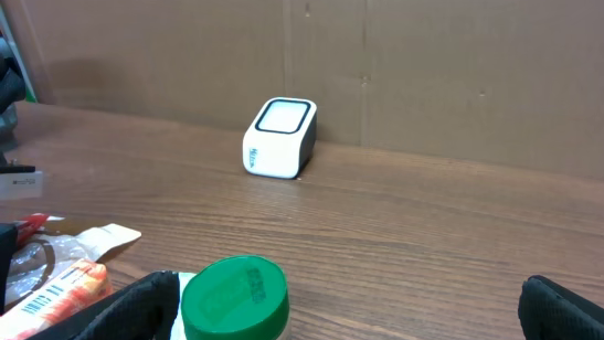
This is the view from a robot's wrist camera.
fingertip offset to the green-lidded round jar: 7.3 cm to the left, 10.0 cm down, 9.5 cm forward
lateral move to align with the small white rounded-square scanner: 10.4 cm to the left
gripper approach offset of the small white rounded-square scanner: 42.0 cm
